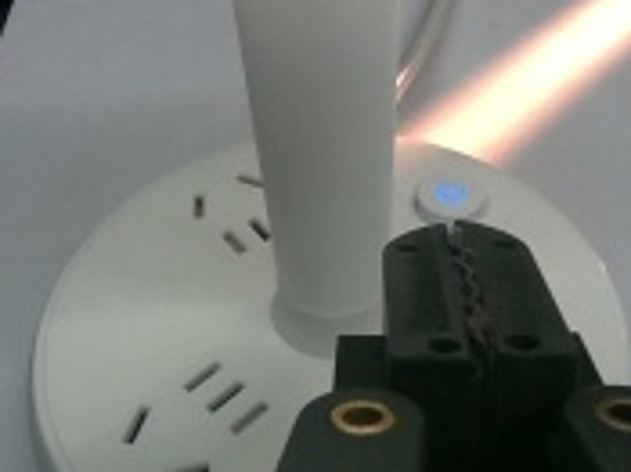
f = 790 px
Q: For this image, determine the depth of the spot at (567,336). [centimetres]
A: Somewhere near 8.0 centimetres.
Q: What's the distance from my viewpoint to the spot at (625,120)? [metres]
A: About 0.243 metres.
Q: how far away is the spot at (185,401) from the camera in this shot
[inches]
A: Estimated at 5.7 inches.
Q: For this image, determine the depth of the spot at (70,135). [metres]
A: About 0.250 metres.
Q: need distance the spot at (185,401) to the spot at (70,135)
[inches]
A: Approximately 5.2 inches.
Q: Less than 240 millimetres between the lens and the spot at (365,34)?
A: Yes
